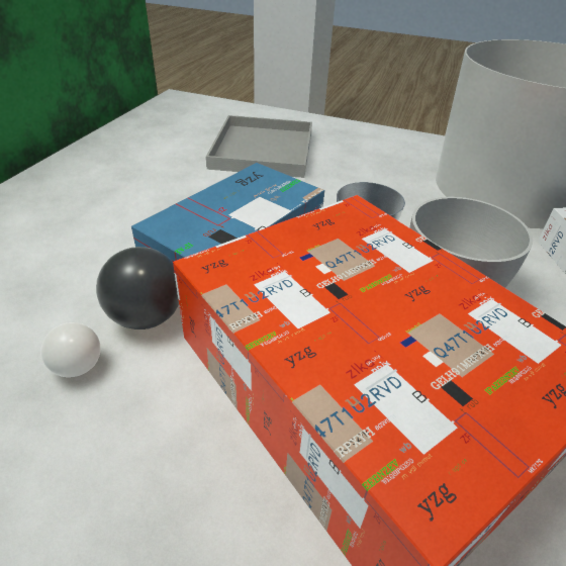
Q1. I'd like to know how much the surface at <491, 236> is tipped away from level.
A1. 82 deg

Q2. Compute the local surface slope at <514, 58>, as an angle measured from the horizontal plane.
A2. 88 deg

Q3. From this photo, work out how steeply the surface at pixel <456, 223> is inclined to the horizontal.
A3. 83 deg

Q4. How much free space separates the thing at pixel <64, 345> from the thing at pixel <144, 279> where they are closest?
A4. 16 mm

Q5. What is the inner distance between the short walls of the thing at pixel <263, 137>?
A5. 141 mm

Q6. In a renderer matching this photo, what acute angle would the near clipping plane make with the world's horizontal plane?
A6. 50 deg

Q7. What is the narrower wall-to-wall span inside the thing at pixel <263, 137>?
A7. 124 mm

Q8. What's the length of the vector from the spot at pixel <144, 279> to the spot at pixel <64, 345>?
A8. 70 mm

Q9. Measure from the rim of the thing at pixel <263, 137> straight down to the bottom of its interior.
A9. 15 mm

